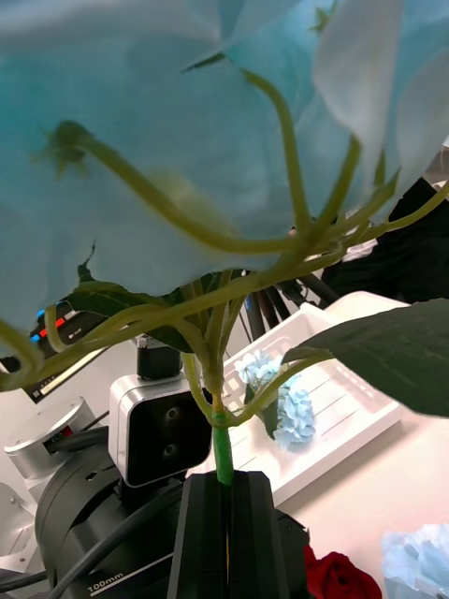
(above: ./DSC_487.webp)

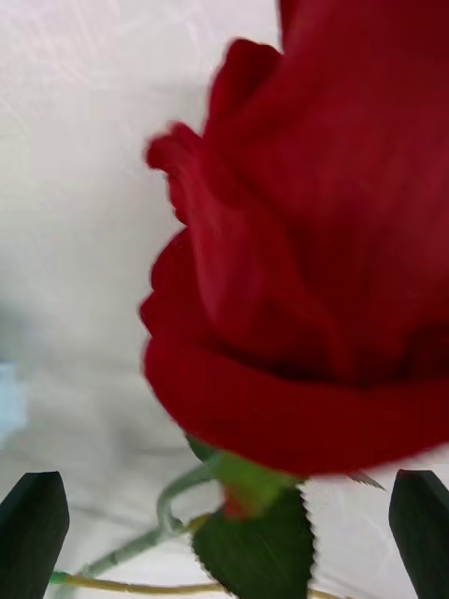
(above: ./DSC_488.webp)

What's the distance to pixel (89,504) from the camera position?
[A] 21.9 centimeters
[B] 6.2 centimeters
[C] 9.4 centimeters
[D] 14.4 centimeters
[D]

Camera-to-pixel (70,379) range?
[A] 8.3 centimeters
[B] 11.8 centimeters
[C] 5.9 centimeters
[B]

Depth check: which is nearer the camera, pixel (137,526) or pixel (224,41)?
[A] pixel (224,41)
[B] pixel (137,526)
[A]

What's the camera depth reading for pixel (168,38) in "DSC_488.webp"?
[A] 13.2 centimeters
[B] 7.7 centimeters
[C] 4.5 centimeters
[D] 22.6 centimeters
[B]

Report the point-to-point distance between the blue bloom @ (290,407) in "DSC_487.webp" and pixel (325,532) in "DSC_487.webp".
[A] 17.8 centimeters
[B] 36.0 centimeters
[A]

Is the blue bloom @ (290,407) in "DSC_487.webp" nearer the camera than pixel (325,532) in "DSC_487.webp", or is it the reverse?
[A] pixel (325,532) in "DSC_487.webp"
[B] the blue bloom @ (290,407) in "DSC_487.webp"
[A]

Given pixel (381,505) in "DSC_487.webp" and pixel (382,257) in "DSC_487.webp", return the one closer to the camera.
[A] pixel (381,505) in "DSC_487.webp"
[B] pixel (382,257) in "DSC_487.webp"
[A]

